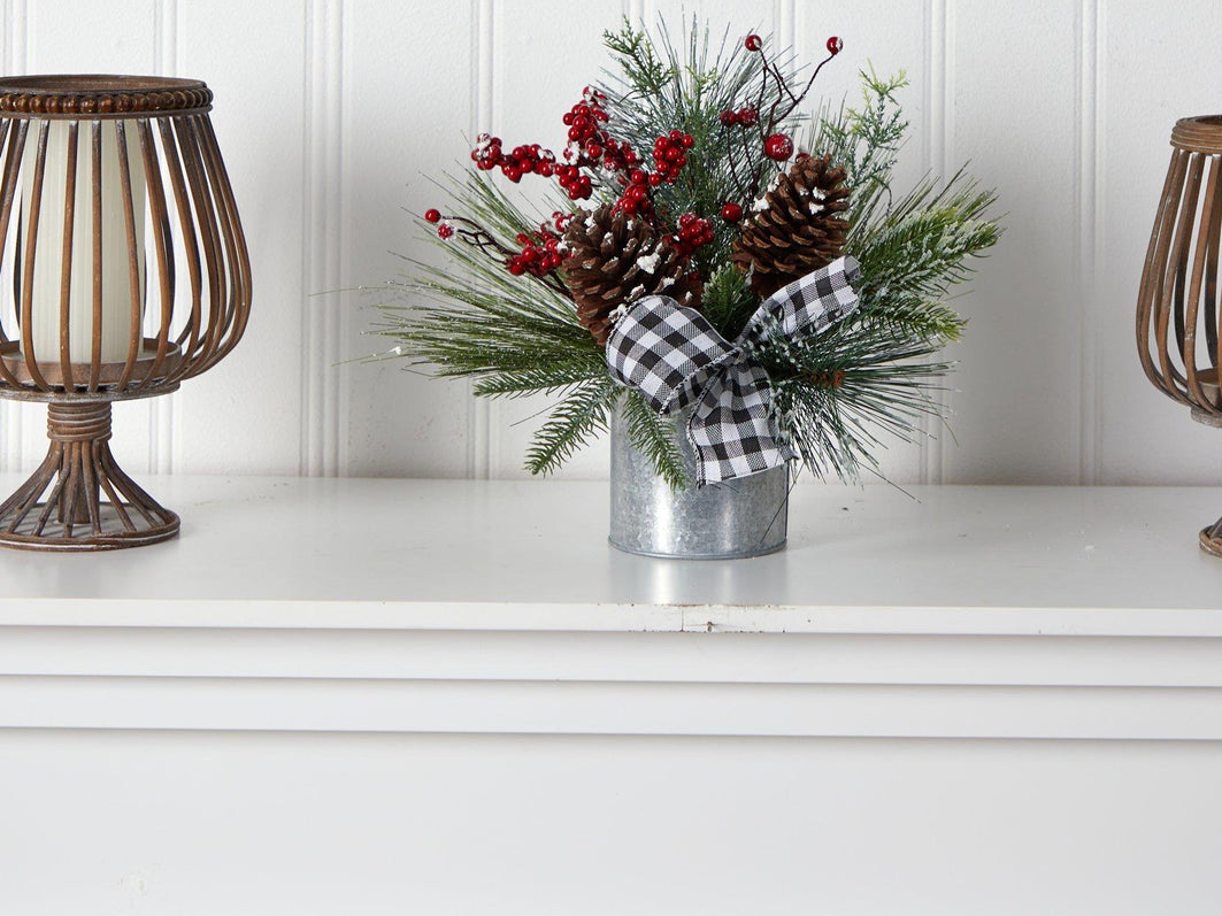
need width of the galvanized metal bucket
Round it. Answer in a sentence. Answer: The true width of the galvanized metal bucket is 0.1 metres.
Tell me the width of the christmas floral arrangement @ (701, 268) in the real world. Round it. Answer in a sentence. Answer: The breadth of the christmas floral arrangement @ (701, 268) is about 0.3 metres.
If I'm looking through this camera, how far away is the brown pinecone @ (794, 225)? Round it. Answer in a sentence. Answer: The photo places the brown pinecone @ (794, 225) at a depth of 1.3 metres.
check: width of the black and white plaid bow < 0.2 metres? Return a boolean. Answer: True
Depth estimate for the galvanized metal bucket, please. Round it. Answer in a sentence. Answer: The galvanized metal bucket has a depth from the camera of 1.4 metres.
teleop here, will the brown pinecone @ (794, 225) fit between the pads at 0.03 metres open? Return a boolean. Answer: False
